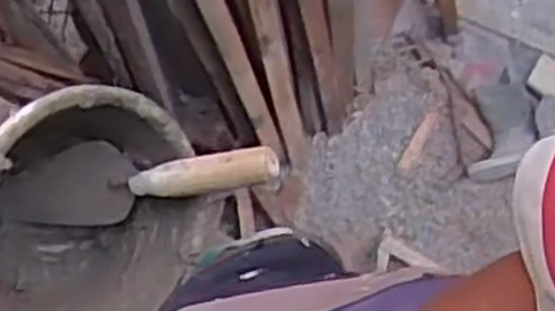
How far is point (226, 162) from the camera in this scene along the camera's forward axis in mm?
880

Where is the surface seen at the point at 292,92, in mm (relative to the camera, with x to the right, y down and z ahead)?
(44, -188, 2858)

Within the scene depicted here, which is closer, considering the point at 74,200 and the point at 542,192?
the point at 542,192

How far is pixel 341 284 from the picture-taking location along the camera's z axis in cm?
60.9

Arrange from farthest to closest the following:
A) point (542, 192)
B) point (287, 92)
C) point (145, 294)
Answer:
1. point (287, 92)
2. point (145, 294)
3. point (542, 192)

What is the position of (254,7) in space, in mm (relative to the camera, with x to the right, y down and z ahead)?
(-54, -347, 2232)

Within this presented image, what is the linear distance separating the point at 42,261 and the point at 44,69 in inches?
51.45

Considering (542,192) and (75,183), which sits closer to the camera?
(542,192)

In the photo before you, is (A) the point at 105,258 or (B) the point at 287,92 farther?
(B) the point at 287,92

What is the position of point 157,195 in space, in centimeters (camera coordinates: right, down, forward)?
(-11.6, 3.8, 91.1)

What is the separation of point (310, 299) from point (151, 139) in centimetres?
36.6

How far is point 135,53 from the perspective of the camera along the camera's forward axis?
8.507 feet

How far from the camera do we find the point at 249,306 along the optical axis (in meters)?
0.615

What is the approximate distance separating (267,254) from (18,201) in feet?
1.227

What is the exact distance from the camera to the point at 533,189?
0.461 meters

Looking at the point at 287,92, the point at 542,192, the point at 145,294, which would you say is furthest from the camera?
the point at 287,92

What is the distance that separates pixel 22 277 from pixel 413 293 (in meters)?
0.532

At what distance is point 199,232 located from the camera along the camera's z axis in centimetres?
91.1

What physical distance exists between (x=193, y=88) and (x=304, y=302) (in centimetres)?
241.0

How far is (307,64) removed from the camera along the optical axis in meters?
2.846

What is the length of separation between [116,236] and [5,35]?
120.2 centimetres

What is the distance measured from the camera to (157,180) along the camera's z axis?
0.901 meters

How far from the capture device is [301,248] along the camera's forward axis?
75.6cm
